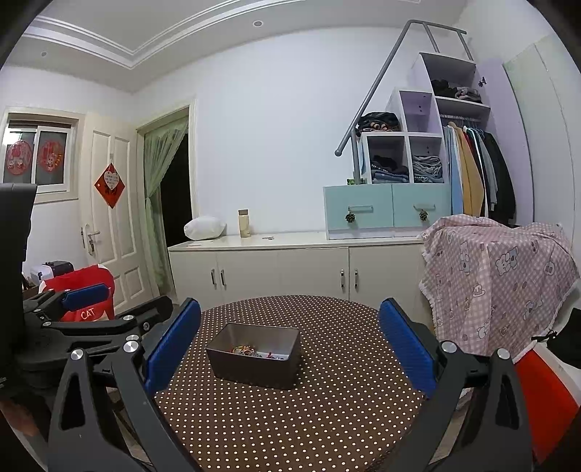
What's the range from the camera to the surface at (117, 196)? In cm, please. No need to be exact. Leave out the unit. 164
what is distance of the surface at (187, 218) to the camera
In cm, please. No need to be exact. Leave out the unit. 226
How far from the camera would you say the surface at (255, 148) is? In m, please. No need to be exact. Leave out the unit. 1.60
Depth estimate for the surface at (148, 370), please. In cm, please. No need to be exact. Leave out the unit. 6
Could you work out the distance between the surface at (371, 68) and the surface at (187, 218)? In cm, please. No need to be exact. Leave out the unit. 228
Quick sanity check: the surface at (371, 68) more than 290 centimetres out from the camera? no
